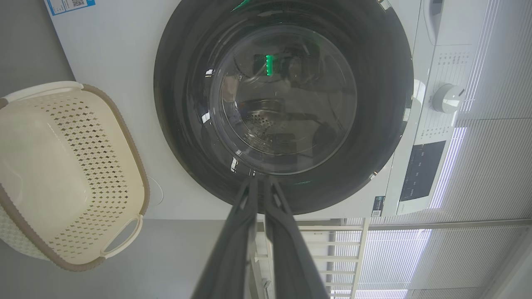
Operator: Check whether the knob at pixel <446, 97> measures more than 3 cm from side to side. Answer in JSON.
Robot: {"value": true}
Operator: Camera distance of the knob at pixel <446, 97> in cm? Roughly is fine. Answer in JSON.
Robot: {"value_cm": 37}
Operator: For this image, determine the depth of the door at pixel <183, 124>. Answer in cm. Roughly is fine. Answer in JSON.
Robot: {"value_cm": 40}
